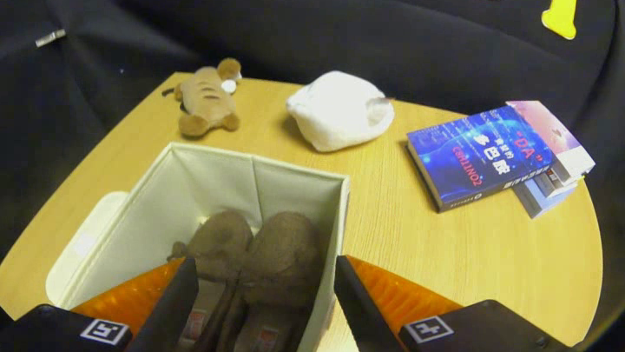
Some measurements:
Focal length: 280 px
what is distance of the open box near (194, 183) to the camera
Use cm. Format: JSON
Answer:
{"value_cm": 29.4}
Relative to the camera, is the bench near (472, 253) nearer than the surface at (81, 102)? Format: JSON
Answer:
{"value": true}
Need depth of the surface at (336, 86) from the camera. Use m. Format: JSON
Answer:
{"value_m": 0.444}
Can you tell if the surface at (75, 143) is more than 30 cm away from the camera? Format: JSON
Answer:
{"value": true}
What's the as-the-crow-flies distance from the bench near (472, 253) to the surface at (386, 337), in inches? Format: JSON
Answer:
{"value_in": 14.9}
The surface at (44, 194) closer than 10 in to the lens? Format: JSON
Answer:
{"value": false}
